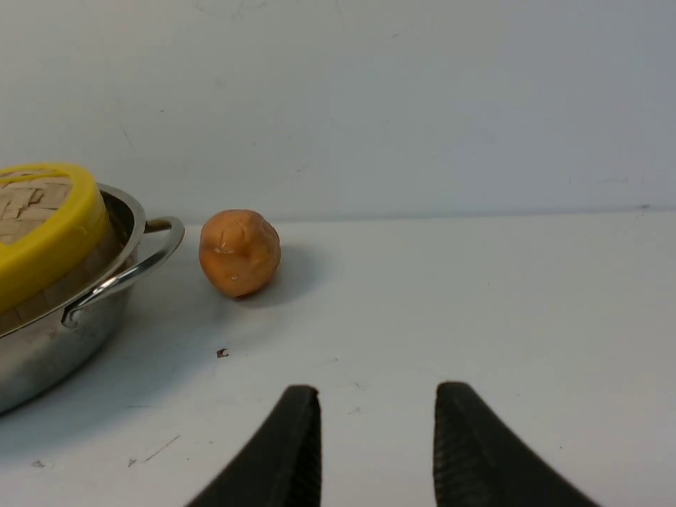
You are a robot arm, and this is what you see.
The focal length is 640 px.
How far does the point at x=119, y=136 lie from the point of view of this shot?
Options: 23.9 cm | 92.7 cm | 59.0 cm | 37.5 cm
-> 59.0 cm
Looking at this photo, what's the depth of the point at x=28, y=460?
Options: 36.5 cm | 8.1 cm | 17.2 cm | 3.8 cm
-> 36.5 cm
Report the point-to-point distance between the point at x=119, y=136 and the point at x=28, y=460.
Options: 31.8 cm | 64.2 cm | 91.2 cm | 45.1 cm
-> 31.8 cm
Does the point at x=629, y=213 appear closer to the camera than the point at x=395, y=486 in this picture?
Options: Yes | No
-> No
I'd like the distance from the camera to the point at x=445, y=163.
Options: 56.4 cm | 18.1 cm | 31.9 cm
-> 56.4 cm
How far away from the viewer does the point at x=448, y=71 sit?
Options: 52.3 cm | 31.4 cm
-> 52.3 cm
